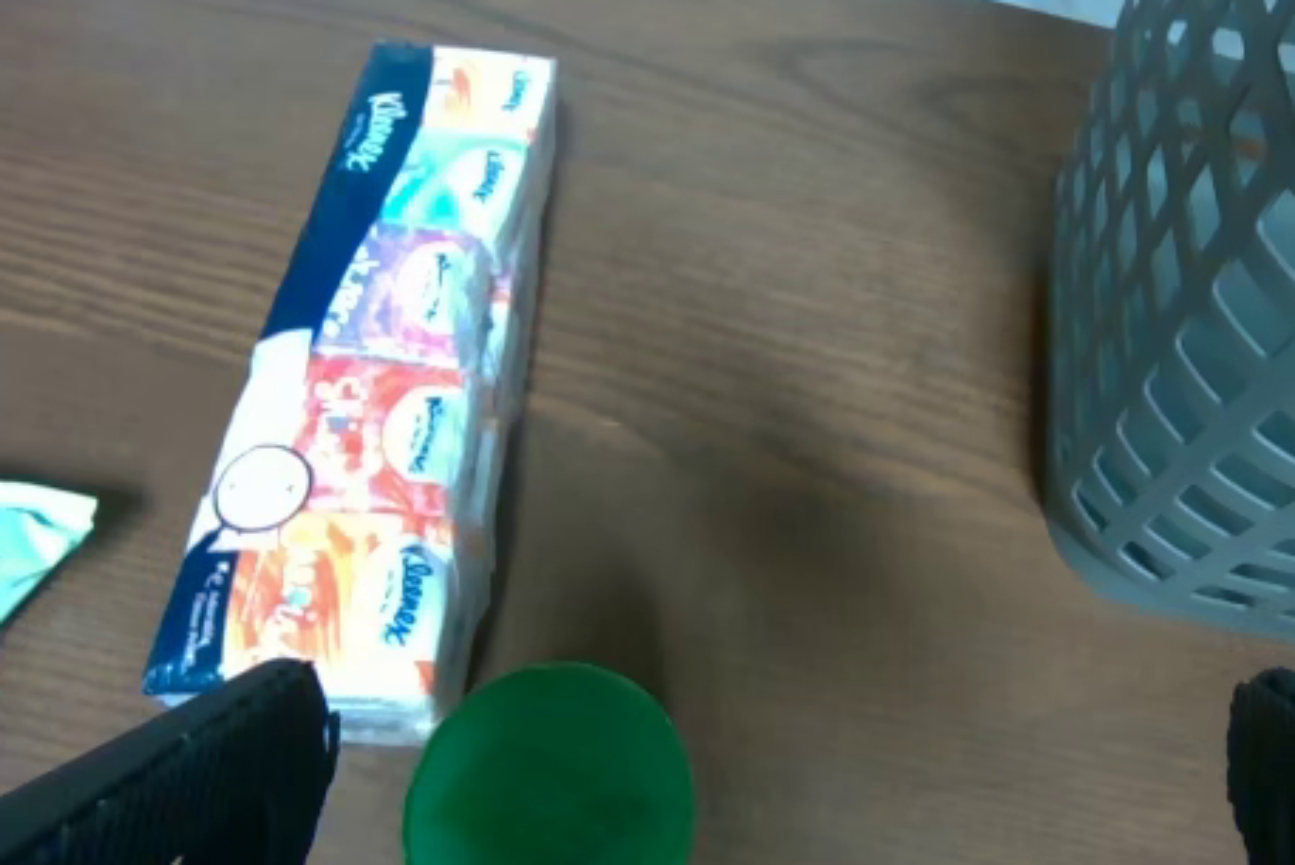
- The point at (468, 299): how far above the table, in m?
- It's 0.050 meters up.
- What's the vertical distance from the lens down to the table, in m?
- The camera is at 0.315 meters.
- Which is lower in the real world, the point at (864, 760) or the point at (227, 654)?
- The point at (864, 760) is lower.
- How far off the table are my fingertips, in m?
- The drop is 0.218 meters.
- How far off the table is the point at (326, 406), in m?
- Its height is 0.058 meters.
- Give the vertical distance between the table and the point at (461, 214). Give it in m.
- Its height is 0.059 meters.
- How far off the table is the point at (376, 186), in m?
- It's 0.060 meters up.
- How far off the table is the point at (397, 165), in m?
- Its height is 0.059 meters.
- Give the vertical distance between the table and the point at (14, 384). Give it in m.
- It's 0.000 meters up.
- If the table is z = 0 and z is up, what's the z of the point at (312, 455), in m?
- Its height is 0.057 meters.
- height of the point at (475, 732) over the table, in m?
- Its height is 0.084 meters.
